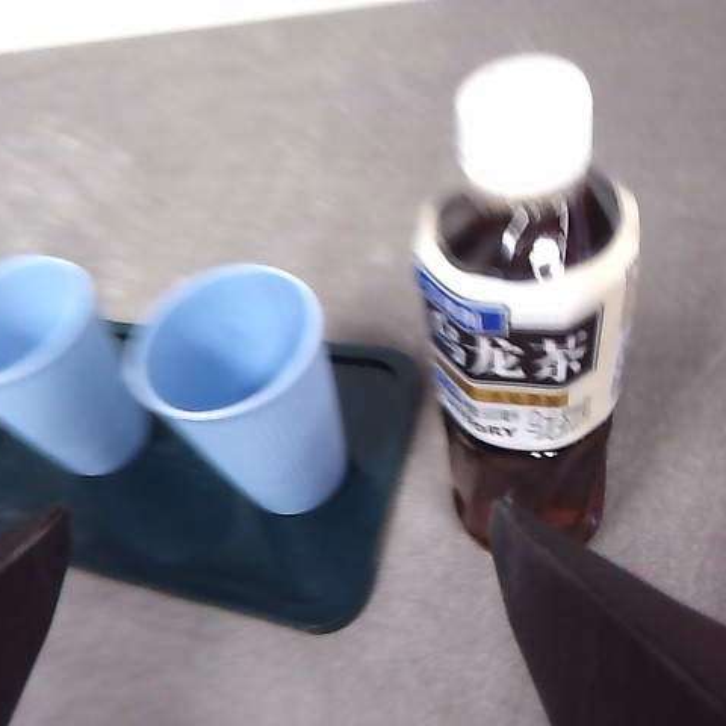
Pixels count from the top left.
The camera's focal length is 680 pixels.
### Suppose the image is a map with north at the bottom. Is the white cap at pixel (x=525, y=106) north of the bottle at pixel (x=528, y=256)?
no

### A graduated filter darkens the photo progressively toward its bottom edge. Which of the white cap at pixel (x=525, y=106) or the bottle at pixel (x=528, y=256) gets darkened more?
the bottle

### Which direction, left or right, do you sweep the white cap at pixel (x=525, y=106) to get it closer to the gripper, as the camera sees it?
left

